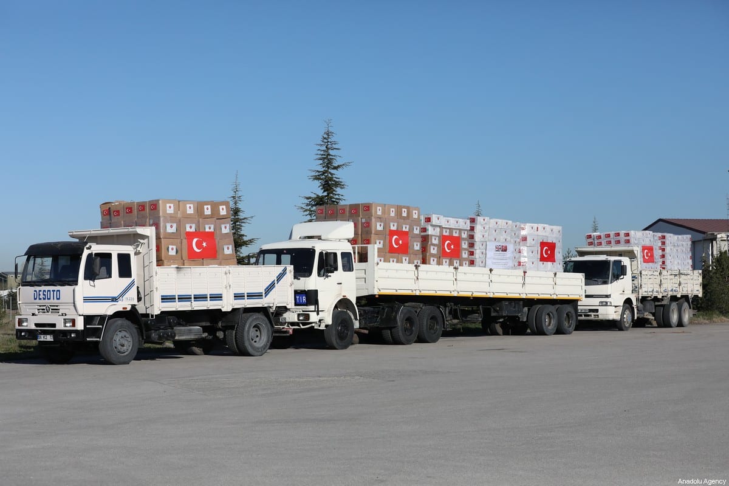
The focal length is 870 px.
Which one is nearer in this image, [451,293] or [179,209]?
[179,209]

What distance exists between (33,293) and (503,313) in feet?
50.5

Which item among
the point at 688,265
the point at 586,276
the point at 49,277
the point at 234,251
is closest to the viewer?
the point at 49,277

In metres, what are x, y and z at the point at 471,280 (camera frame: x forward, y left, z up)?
(26.31, -3.23, -1.14)

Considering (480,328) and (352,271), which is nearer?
(352,271)

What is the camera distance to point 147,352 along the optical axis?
21.9m

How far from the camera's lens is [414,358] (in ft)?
64.3

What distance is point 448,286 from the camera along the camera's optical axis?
25.4 metres

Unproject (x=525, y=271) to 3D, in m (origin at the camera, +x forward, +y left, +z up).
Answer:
(28.59, -5.28, -0.95)

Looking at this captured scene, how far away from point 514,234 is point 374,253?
7.02 m

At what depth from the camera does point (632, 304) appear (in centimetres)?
3189

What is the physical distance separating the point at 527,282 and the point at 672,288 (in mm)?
8828

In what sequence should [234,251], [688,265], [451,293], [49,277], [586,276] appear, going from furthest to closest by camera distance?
[688,265] > [586,276] > [451,293] > [234,251] > [49,277]

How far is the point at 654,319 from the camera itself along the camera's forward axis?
116 feet

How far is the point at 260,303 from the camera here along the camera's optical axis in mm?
20312

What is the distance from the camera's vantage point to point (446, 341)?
26359 millimetres

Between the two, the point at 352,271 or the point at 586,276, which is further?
the point at 586,276

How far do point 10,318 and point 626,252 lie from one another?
24813mm

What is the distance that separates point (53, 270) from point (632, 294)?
70.2 ft

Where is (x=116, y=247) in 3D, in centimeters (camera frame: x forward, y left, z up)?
(1803, 511, -9)

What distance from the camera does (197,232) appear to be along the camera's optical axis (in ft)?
66.3

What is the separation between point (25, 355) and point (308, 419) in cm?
1252

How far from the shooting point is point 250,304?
20.1 metres
